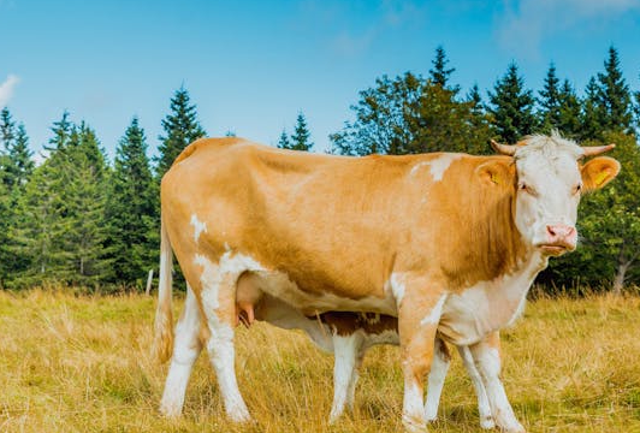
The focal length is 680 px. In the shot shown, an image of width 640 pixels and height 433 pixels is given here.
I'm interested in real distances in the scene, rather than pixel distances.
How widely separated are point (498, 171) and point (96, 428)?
11.1 ft

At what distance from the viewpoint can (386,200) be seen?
5220mm

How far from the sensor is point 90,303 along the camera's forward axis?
48.2ft

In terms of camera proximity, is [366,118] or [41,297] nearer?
[41,297]

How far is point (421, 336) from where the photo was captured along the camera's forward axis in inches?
194

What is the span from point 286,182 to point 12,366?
411 centimetres

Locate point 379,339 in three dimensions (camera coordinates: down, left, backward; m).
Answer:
(1.07, -0.52, -5.83)

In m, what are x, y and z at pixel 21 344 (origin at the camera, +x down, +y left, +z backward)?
(1.64, 3.80, -8.88)

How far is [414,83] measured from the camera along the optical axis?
28731 mm

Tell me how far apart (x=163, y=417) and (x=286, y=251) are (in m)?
1.58

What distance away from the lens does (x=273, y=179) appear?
5603mm

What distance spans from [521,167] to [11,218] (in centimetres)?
5069

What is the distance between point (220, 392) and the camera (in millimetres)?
5736

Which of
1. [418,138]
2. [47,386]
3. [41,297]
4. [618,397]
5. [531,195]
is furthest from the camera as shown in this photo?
[418,138]

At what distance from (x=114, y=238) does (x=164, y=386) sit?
43888 millimetres

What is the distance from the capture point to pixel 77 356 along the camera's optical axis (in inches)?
304

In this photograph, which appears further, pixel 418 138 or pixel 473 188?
pixel 418 138

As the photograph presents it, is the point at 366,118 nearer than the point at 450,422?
No

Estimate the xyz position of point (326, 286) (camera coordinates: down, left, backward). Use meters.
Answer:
(0.55, -0.06, -5.29)

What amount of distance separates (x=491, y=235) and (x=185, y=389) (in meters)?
3.01

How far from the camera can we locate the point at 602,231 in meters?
29.3

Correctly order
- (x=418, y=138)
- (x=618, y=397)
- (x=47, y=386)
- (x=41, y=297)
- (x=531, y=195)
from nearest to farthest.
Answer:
(x=531, y=195), (x=618, y=397), (x=47, y=386), (x=41, y=297), (x=418, y=138)

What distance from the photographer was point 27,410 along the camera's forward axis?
16.6 ft
